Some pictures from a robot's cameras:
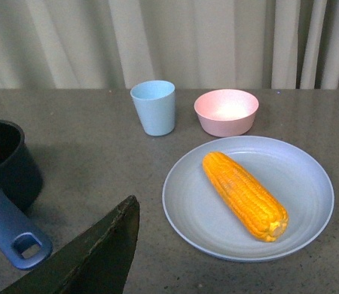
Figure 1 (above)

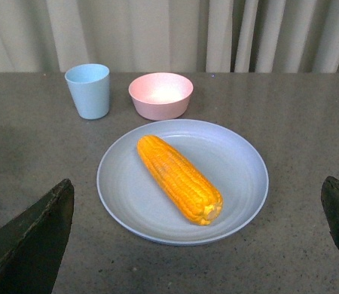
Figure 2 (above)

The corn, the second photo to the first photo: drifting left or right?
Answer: right
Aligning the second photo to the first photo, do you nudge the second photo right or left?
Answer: right
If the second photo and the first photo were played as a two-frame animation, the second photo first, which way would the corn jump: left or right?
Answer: right
